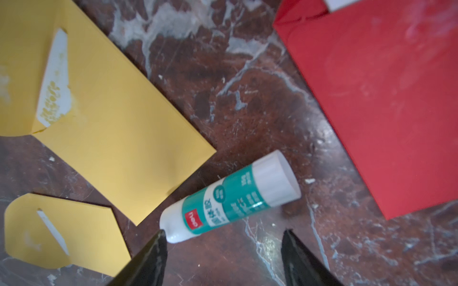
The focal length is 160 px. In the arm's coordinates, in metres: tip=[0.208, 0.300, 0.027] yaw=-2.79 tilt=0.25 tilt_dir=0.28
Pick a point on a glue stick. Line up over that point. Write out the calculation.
Glue stick: pixel (229, 196)
Going straight down, the gripper lands at: (231, 209)
Offset right in the image ≈ 0.002 m
Offset up in the image ≈ 0.028 m
Image right, in the arm's axes = (cos(yaw), sin(yaw)) = (cos(-2.79), sin(-2.79)) = (-0.939, -0.344)
Image up, in the arm's axes = (-sin(yaw), cos(yaw)) = (0.344, -0.939)
Move = offset right × image right + offset up × image up = 0.002 × (-0.939, -0.344) + 0.028 × (0.344, -0.939) = (0.008, -0.027) m
Target = tip + move = (0.208, 0.300) + (0.008, -0.027) = (0.216, 0.273) m
Distance to move = √(0.008² + (-0.027)²) = 0.028 m
Lined up before moving (within 0.02 m)? 0.028 ≥ 0.02, so no
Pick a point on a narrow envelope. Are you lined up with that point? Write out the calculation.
Narrow envelope: pixel (111, 118)
Going straight down, the gripper lands at: (231, 209)
Offset right in the image ≈ -0.082 m
Offset up in the image ≈ 0.055 m
Image right, in the arm's axes = (cos(yaw), sin(yaw)) = (cos(-2.79), sin(-2.79)) = (-0.939, -0.344)
Image up, in the arm's axes = (-sin(yaw), cos(yaw)) = (0.344, -0.939)
Move = offset right × image right + offset up × image up = -0.082 × (-0.939, -0.344) + 0.055 × (0.344, -0.939) = (0.096, -0.023) m
Target = tip + move = (0.208, 0.300) + (0.096, -0.023) = (0.304, 0.277) m
Distance to move = √(0.096² + (-0.023)²) = 0.099 m
Lined up (within 0.02 m)? 0.099 ≥ 0.02, so no
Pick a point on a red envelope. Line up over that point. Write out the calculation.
Red envelope: pixel (371, 99)
Going straight down, the gripper lands at: (231, 209)
Offset right in the image ≈ 0.058 m
Offset up in the image ≈ 0.075 m
Image right, in the arm's axes = (cos(yaw), sin(yaw)) = (cos(-2.79), sin(-2.79)) = (-0.939, -0.344)
Image up, in the arm's axes = (-sin(yaw), cos(yaw)) = (0.344, -0.939)
Move = offset right × image right + offset up × image up = 0.058 × (-0.939, -0.344) + 0.075 × (0.344, -0.939) = (-0.029, -0.090) m
Target = tip + move = (0.208, 0.300) + (-0.029, -0.090) = (0.179, 0.210) m
Distance to move = √((-0.029)² + (-0.090)²) = 0.095 m
Lined up before moving (within 0.02 m)? 0.095 ≥ 0.02, so no
